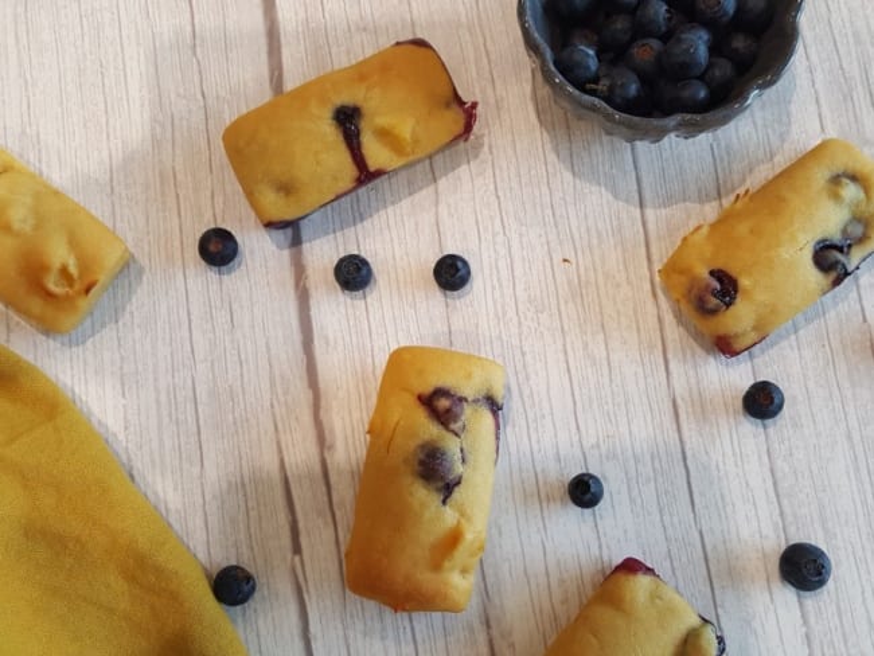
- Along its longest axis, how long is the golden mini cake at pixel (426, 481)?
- 3.2 inches.
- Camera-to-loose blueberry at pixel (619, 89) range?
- Somewhere near 18.1 inches.
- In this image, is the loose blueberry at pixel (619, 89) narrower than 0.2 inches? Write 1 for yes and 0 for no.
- 0
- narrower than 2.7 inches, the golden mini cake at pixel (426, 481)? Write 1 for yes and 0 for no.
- 1
